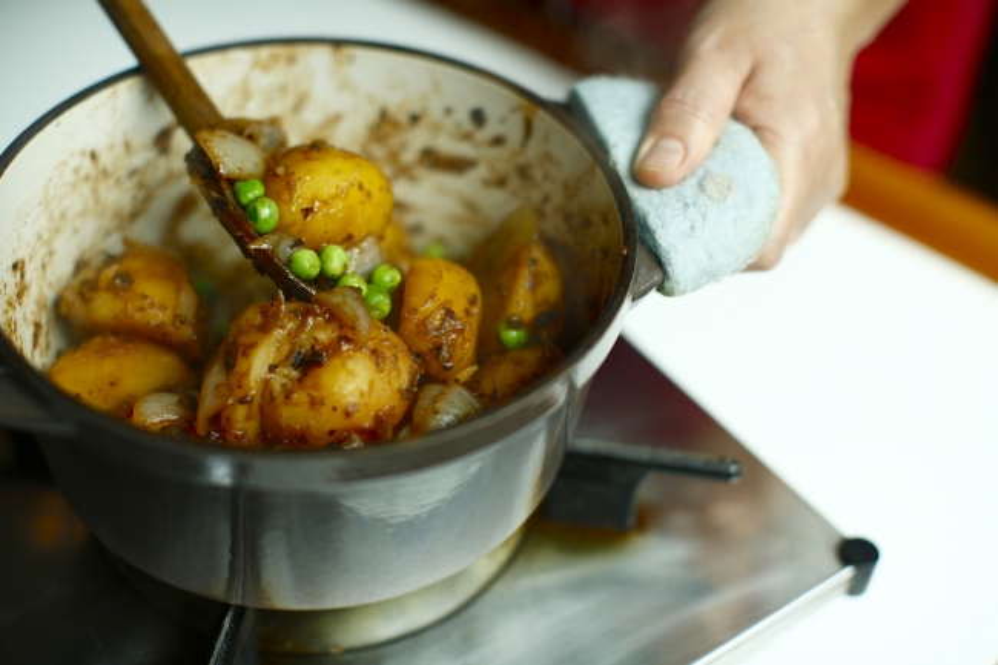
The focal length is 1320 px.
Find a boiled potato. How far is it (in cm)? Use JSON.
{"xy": [304, 380], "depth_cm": 43.8}
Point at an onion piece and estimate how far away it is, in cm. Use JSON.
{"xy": [232, 154], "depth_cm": 48.7}
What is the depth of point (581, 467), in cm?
52.8
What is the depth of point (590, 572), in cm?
50.9
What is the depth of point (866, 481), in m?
0.565
